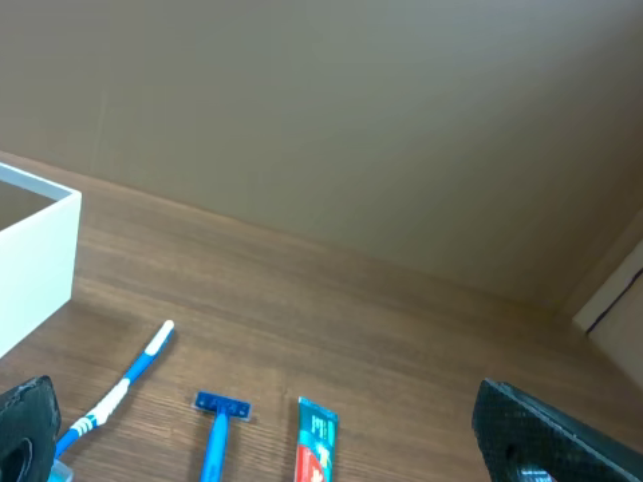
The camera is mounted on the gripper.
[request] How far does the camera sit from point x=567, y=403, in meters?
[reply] 0.503 m
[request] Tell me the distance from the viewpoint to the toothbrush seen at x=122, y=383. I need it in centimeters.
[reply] 28.9 cm
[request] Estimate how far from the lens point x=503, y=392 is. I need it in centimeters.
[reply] 9.1 cm
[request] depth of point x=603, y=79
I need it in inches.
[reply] 22.5 in
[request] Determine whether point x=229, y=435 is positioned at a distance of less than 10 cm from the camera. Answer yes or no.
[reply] No
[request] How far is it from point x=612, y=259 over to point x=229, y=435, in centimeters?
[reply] 63.8 cm
